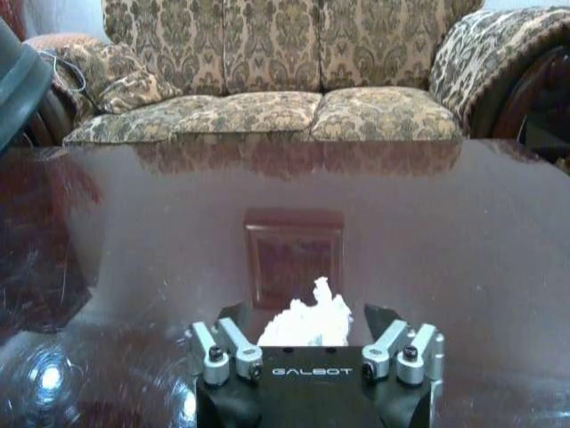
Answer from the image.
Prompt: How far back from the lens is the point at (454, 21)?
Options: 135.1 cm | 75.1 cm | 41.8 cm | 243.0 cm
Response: 135.1 cm

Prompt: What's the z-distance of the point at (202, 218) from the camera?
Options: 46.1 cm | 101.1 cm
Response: 46.1 cm

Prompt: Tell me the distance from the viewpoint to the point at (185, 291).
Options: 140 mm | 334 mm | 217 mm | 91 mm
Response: 334 mm

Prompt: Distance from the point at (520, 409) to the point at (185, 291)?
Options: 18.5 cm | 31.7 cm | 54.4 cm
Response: 31.7 cm

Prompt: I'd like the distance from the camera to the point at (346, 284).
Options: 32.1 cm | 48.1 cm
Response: 32.1 cm

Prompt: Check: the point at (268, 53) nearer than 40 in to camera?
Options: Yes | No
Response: No

